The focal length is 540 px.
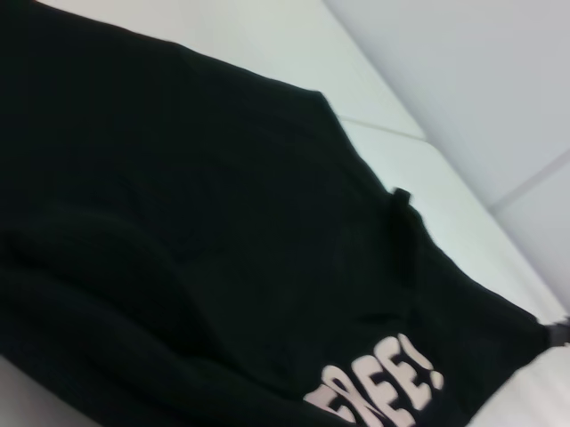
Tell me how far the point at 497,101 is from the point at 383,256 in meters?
0.537

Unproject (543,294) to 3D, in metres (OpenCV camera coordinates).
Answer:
(0.398, 0.118, 0.825)

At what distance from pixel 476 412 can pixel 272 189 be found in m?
0.246

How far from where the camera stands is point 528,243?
2.939ft

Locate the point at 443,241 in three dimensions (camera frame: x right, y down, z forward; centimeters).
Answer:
(20.3, 3.1, 67.2)

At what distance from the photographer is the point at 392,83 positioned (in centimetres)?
102.1

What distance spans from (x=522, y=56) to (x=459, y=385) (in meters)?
0.635

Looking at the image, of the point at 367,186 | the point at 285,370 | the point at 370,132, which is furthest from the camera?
the point at 370,132

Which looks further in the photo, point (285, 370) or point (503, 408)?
point (503, 408)

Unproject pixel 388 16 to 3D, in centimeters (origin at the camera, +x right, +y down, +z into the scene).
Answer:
(20.4, -37.3, 101.8)

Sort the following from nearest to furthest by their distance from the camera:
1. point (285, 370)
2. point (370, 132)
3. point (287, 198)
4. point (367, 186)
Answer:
point (285, 370)
point (287, 198)
point (367, 186)
point (370, 132)

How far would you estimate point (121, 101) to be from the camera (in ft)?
1.297

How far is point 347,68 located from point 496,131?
0.888 ft

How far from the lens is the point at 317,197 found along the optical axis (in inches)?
19.14

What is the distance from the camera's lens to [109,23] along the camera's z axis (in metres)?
0.452

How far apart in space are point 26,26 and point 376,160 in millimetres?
443

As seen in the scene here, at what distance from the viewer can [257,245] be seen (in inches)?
15.52

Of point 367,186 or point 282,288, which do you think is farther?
point 367,186

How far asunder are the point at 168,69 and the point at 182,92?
2.5cm

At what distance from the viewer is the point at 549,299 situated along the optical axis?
32.69 inches

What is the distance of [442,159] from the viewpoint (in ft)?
3.077

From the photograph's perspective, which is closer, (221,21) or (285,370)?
(285,370)

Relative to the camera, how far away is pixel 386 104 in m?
0.918
